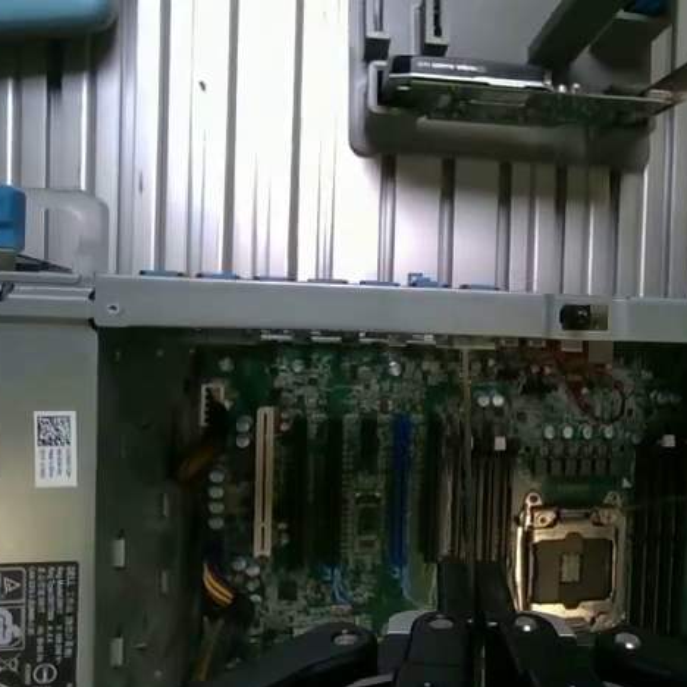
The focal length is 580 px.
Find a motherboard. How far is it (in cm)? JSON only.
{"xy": [333, 499], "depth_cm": 34.7}
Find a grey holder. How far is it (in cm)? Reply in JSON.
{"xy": [392, 30], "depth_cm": 36.3}
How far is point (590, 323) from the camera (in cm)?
22.1
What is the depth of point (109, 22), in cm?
31.8
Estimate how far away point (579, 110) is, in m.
0.331
